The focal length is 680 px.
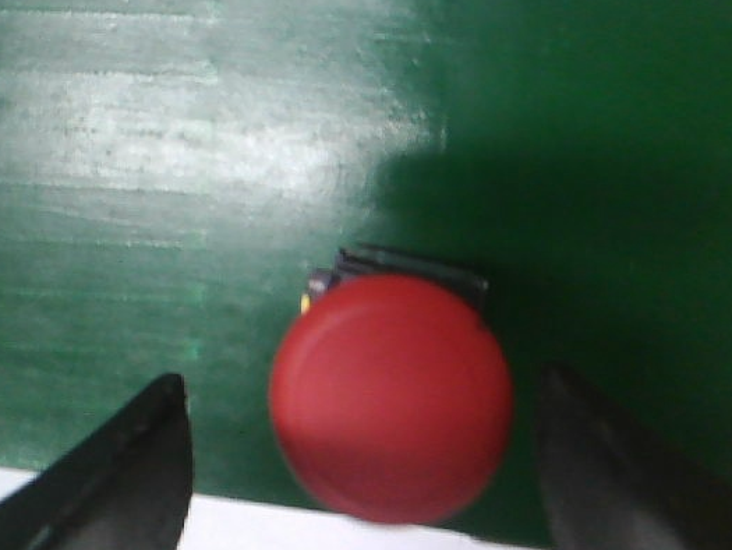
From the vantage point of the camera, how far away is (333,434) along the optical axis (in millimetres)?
119

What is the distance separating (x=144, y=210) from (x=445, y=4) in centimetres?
9.5

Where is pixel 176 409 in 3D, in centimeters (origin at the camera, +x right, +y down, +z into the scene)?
(-2.8, 2.0, 10.4)

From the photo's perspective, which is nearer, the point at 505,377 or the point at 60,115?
the point at 505,377

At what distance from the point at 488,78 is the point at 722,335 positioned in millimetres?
89

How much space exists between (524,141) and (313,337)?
0.086 m

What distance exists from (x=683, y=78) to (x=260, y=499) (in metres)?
0.154

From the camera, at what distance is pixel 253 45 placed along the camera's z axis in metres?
0.175

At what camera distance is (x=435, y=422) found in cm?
11.9

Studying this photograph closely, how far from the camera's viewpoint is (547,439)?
0.111 metres

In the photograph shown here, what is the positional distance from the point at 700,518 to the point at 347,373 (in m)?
0.060

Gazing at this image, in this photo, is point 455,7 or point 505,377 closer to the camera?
point 505,377

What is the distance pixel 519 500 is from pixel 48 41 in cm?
17.2

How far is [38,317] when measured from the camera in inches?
7.37

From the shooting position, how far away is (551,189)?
17.6cm

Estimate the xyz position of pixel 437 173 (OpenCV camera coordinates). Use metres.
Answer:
(0.018, -0.026, 0.177)

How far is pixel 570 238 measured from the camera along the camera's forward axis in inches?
6.98

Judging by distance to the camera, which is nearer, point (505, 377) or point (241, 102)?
point (505, 377)

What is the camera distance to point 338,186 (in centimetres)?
17.9

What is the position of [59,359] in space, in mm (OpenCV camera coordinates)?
(-83, 23, 188)

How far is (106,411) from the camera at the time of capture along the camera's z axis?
0.622 feet
